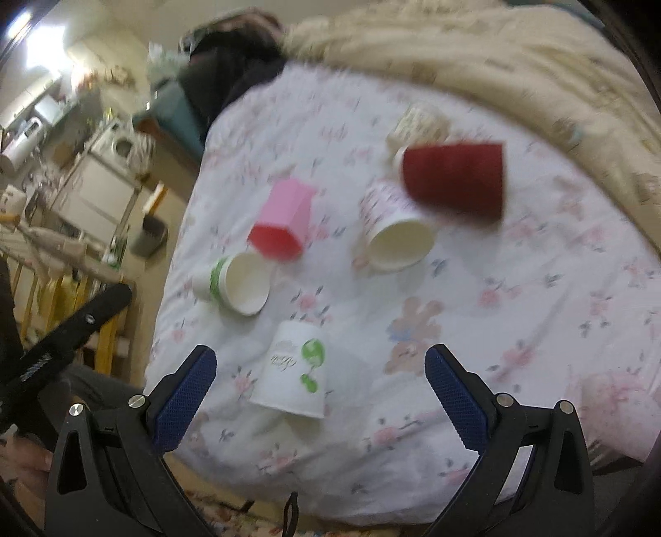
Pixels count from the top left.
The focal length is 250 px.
Input: farther from camera: the surface at (274, 350) or the surface at (383, 293)?
Output: Given the surface at (274, 350) and the surface at (383, 293), the farther one from the lens is the surface at (383, 293).
Input: The white cup seen at (291, 371) — depth?
Output: The camera's distance to the white cup seen at (291, 371) comes out to 7.7 inches.
Input: Camera-to-surface at (377, 73) range?
Output: Looking through the camera, the surface at (377, 73) is about 17.1 inches away.
Input: In this picture, how far from the camera is the surface at (260, 383)?
Output: The surface at (260, 383) sits 7.7 inches from the camera.
Input: From this vantage point, how far off is the surface at (343, 452)?
Output: From where the picture was taken, the surface at (343, 452) is about 7.2 inches away.
